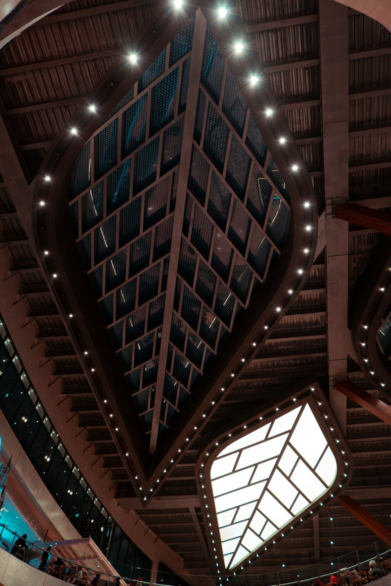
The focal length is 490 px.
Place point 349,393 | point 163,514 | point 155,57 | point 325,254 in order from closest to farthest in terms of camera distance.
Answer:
point 155,57 → point 325,254 → point 349,393 → point 163,514

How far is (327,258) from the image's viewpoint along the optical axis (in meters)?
19.3

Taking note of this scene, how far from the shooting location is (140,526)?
119ft

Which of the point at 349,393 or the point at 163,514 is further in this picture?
the point at 163,514

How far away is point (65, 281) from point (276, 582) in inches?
587

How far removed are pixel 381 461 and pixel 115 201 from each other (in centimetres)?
2435

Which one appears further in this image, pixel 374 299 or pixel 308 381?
pixel 308 381

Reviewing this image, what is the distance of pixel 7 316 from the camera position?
22.0 m

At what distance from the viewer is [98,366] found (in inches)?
864

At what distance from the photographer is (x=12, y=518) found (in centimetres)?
2367

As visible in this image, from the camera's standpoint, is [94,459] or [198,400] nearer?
[198,400]

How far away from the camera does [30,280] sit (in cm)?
2245

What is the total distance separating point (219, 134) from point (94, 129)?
437 cm

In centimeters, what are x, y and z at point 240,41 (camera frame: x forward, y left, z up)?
(1291, -121, 680)

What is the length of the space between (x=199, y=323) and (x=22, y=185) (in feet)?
32.1

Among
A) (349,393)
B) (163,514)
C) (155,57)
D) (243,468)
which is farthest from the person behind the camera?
(163,514)

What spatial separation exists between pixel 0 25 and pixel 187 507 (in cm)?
3490

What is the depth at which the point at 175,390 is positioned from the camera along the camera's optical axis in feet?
82.4

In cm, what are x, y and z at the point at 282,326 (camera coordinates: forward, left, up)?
(2389, -425, -162)

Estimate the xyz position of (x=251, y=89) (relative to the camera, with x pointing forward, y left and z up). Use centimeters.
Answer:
(1378, -161, 584)

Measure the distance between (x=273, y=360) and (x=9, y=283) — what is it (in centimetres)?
1326

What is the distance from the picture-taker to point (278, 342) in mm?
24307

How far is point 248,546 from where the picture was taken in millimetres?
33910
